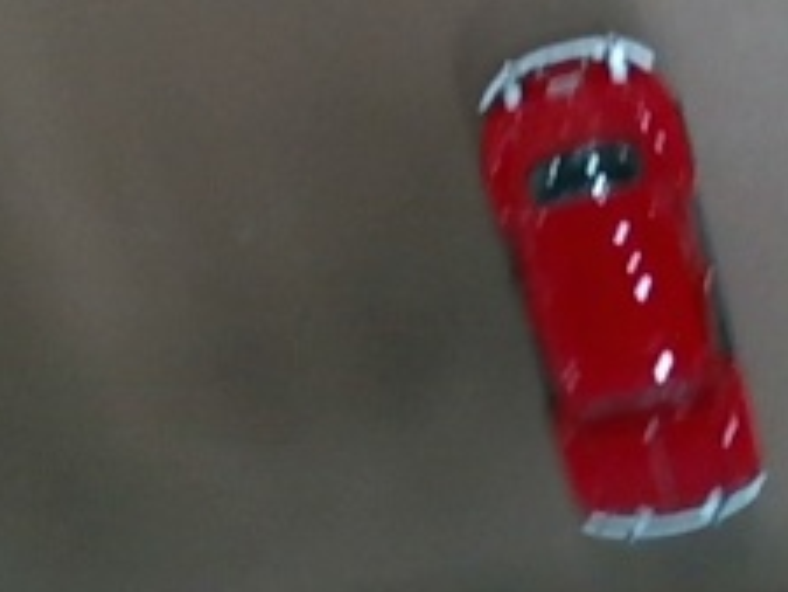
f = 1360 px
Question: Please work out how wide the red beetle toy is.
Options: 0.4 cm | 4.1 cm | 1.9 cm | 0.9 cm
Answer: 4.1 cm

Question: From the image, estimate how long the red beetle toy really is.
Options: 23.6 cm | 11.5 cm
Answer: 11.5 cm

